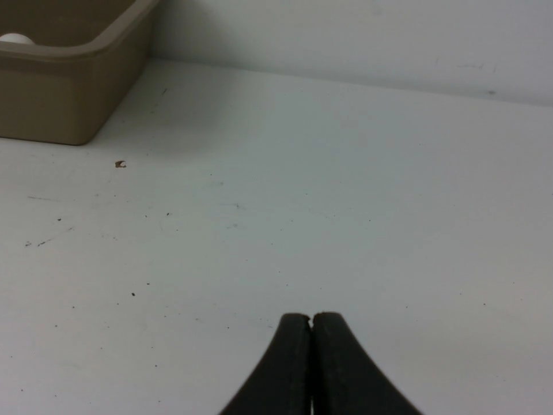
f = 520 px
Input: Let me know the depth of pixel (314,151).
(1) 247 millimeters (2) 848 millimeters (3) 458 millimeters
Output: (3) 458 millimeters
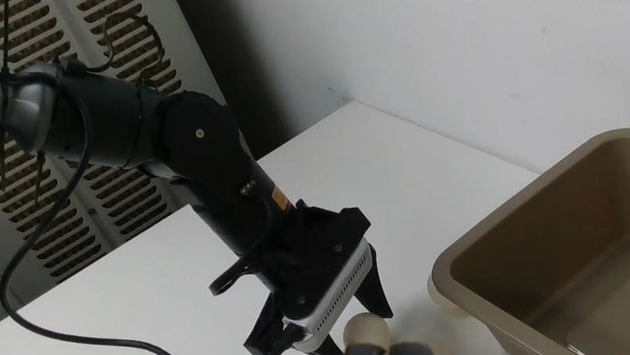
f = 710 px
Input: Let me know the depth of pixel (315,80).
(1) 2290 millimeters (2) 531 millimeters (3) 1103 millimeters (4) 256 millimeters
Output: (3) 1103 millimeters
